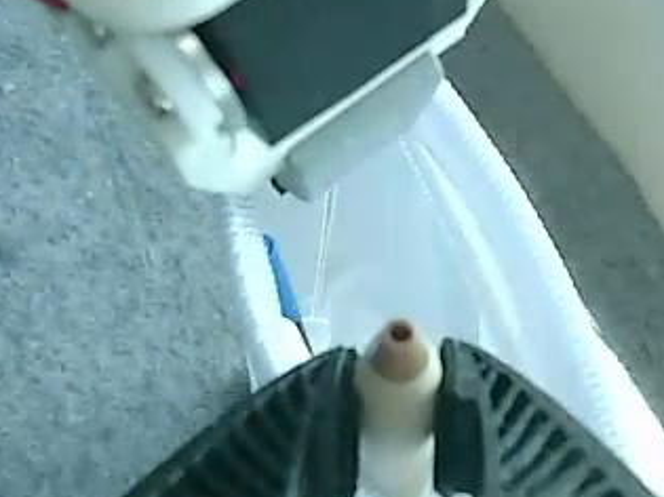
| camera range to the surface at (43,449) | 304 millimetres. |
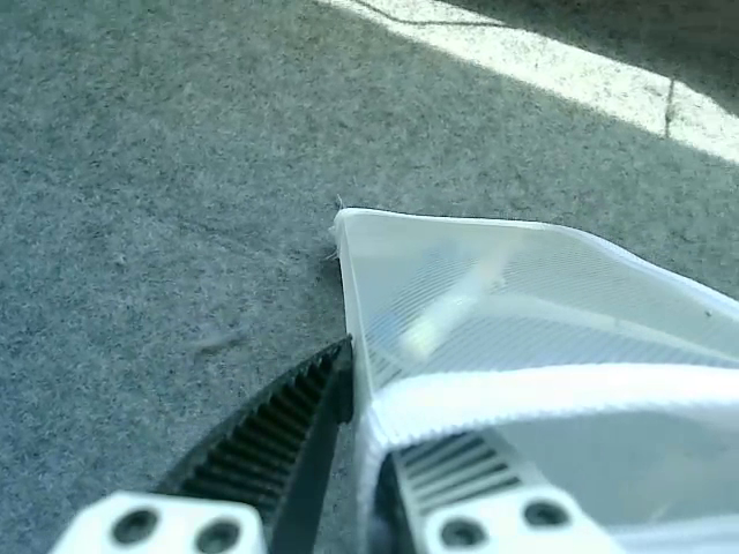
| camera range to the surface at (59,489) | 266 millimetres. |
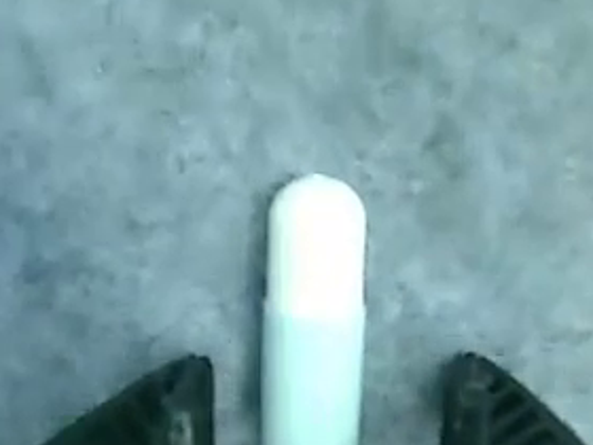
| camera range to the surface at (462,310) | 120 millimetres. |
